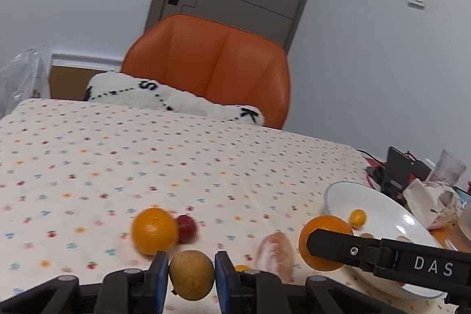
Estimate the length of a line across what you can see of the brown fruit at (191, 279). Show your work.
Real size: about 2.5 cm
Opposite edges: (191, 250), (191, 301)
Size in pixels = 301 - 250 = 51 px
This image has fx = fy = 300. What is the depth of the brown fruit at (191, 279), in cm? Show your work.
Depth = focal length * real size / size in pixels = 300 * 2.5 / 51 = 14.7 cm
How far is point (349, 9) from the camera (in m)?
1.190
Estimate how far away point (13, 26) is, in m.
1.260
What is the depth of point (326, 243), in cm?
15.9
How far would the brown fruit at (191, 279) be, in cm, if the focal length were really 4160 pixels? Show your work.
Depth = focal length * real size / size in pixels = 4160 * 2.5 / 51 = 203.9 cm
